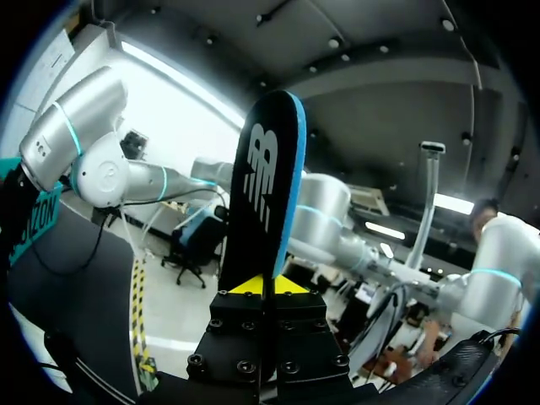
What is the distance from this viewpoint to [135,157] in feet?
6.05

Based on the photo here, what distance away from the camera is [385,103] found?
180.8 cm

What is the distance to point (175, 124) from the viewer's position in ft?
7.93

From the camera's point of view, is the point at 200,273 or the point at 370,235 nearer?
the point at 200,273

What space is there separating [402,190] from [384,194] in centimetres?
50.9

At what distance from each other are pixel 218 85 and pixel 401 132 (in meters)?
3.06

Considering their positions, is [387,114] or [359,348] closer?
[359,348]

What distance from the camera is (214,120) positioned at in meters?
2.79

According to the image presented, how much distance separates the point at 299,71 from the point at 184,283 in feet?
10.81

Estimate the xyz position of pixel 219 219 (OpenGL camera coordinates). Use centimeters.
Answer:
(-58.1, -13.8, -195.3)

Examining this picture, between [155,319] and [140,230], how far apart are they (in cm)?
190.5

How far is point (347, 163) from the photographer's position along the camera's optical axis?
3.79 meters

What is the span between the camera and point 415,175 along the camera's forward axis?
8.518ft

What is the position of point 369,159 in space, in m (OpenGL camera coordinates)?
(2.011, 1.000, -3.178)

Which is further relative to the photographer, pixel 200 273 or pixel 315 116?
pixel 315 116

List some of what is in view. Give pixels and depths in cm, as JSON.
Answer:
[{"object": "insole", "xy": [263, 189], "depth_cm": 12.0}]

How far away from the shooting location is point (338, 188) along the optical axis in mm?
367

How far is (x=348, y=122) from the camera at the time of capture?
2.62 m
